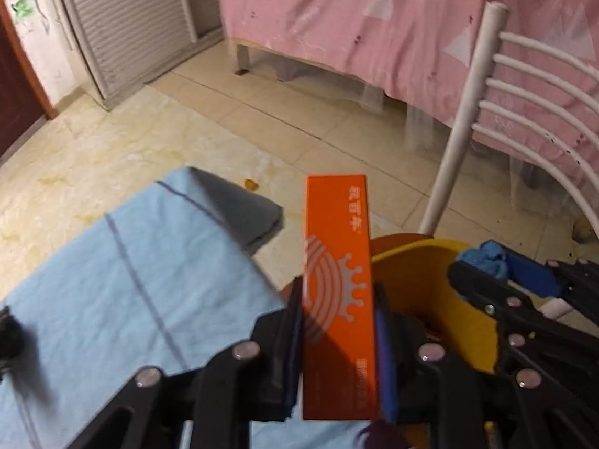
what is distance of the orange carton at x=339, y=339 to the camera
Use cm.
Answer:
9.9 centimeters
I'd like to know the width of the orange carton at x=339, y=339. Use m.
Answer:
0.023 meters
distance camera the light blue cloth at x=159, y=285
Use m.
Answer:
0.198 meters
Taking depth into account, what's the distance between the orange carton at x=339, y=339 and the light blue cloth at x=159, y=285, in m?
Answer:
0.160 meters
